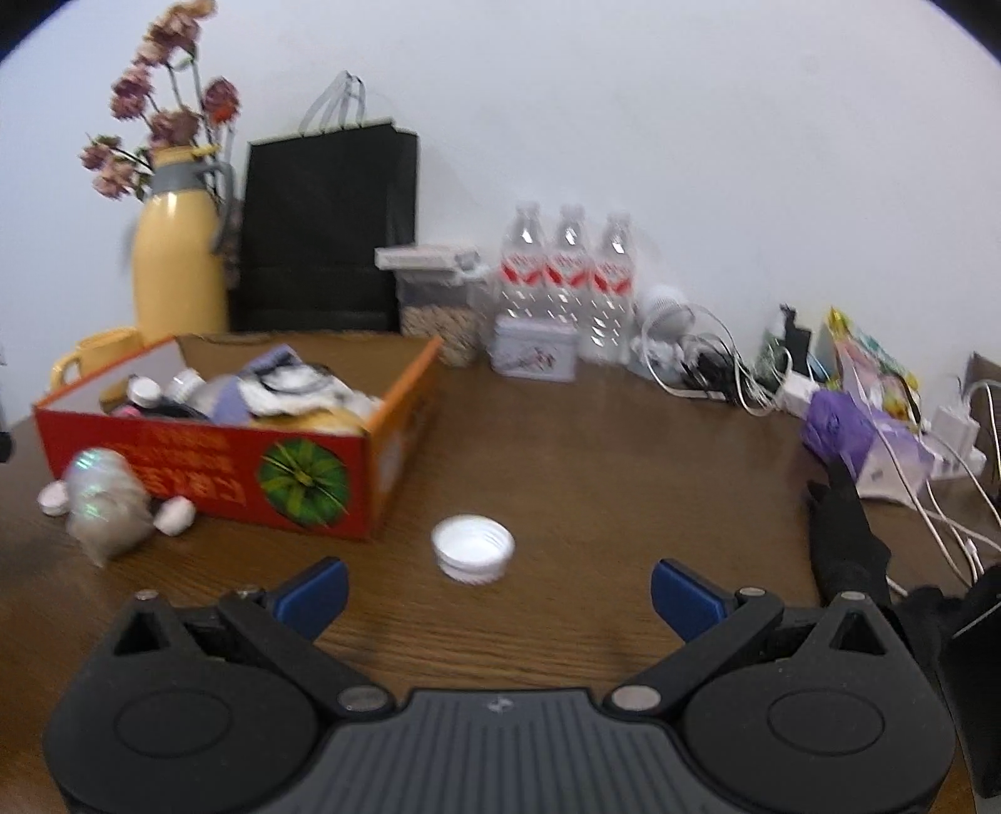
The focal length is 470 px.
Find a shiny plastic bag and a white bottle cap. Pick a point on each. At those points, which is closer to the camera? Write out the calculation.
Shiny plastic bag: pixel (107, 495), depth ≈ 19.5 cm
White bottle cap: pixel (473, 548), depth ≈ 24.4 cm
Depths: 19.5 < 24.4
Closer: shiny plastic bag
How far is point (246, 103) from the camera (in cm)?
54.5
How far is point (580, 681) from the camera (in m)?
0.19
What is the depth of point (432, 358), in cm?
37.6
